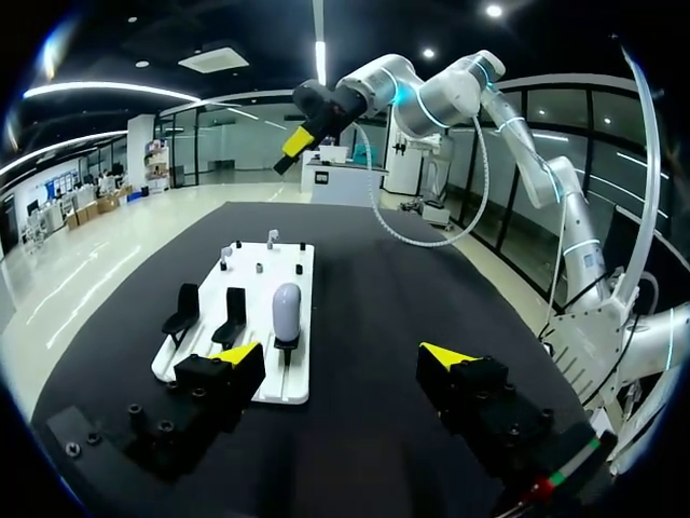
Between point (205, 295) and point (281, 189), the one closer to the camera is point (205, 295).
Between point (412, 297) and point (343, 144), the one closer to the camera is point (412, 297).
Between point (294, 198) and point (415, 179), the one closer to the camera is point (294, 198).
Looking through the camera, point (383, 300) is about 1.0 ft away.
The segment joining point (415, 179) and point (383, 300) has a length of 15.0 ft.
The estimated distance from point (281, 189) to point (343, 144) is 5.4 ft.
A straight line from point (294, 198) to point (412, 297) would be 11.4 ft long.
